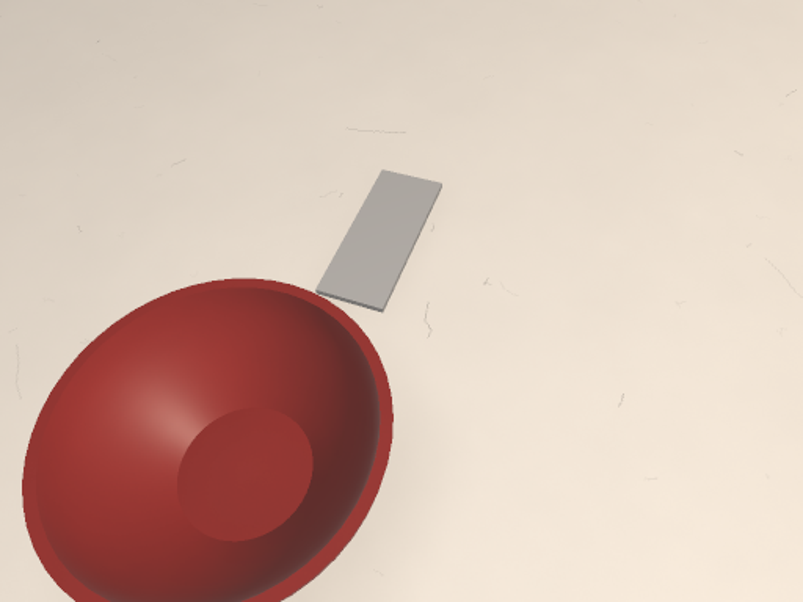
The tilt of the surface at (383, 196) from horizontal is 0 degrees.
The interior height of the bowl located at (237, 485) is 0.041 m.
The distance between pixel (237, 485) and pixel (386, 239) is 0.127 m.
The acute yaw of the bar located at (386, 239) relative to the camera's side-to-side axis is 69 degrees.
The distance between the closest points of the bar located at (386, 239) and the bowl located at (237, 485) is 0.041 m.
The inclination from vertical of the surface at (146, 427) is 43 degrees.
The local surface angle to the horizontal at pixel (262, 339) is 54 degrees.
